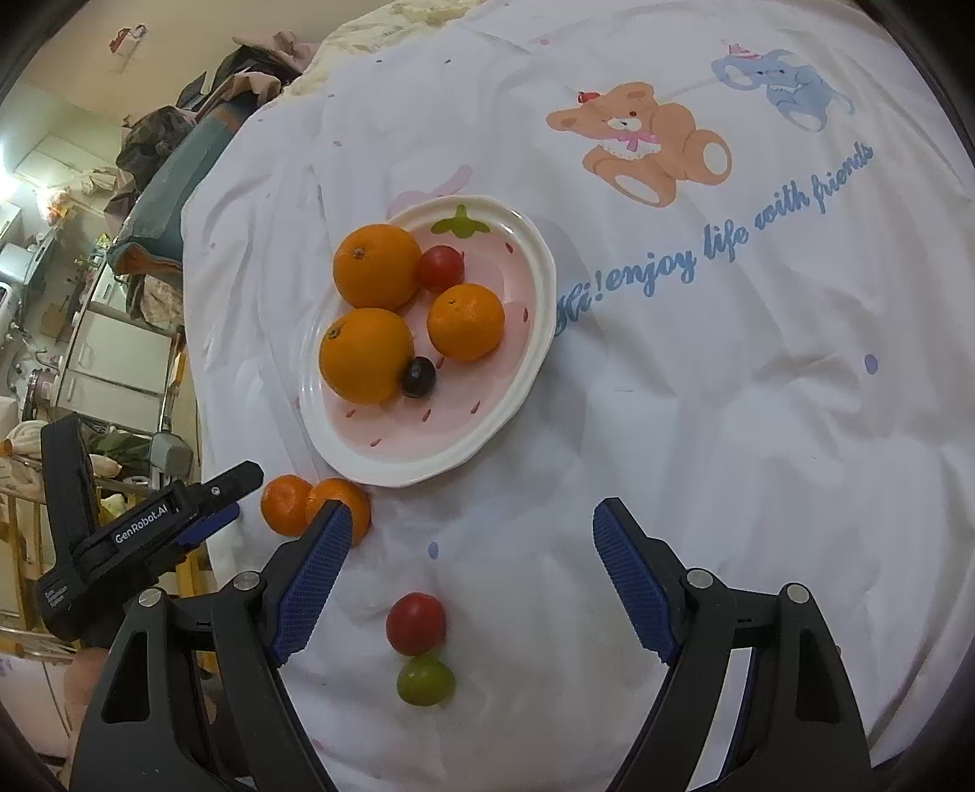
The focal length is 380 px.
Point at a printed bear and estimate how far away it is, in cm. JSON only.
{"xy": [645, 144], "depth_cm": 18.4}
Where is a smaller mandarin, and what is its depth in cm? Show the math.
Position in the image: (466, 321)
Edges: (449, 358), (484, 287)
Size in pixels = √((484 - 449)² + (358 - 287)²) = 79 px
Real size ≈ 4.4 cm
Distance = focal length · real size / size in pixels = 380 · 4.4 / 79 = 21.2 cm
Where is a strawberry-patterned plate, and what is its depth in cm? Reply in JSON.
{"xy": [518, 256], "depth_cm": 20.7}
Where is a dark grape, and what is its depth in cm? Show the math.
Position in the image: (418, 378)
Edges: (413, 398), (426, 357)
Size in pixels = √((426 - 413)² + (398 - 357)²) = 43 px
Real size ≈ 2.6 cm
Distance = focal length · real size / size in pixels = 380 · 2.6 / 43 = 23.0 cm
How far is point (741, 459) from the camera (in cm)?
13.3
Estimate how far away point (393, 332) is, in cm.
21.6
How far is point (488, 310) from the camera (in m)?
0.197
